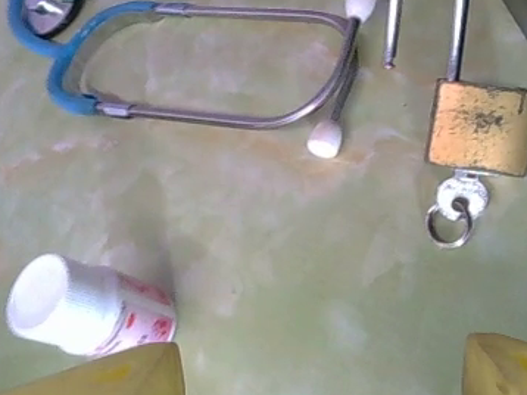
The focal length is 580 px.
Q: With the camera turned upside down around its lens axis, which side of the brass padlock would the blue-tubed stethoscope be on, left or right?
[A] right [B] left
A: A
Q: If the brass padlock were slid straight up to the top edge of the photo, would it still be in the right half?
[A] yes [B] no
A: A
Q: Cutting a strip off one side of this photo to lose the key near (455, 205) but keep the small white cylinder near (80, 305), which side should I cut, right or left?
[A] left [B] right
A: B
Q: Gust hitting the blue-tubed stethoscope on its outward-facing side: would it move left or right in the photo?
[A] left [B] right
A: B
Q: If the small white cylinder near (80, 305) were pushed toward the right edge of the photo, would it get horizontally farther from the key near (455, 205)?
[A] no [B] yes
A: A
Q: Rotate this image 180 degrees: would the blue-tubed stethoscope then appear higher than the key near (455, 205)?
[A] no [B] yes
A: A
